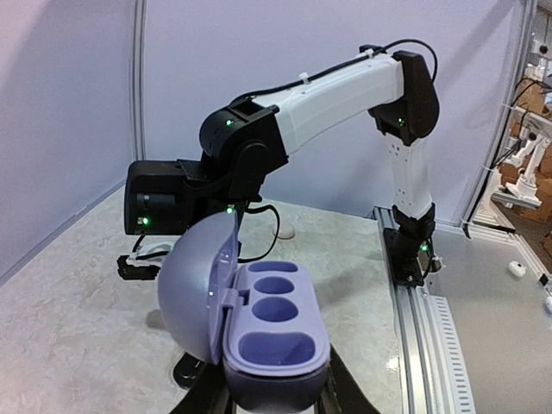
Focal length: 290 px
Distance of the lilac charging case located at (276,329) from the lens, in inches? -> That's 2.8 inches.
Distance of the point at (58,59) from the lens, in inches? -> That's 17.9 inches.
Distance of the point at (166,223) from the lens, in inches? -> That's 10.1 inches.
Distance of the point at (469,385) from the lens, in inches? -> That's 13.0 inches.
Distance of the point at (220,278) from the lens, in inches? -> That's 3.0 inches.
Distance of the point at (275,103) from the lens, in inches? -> That's 10.7 inches.
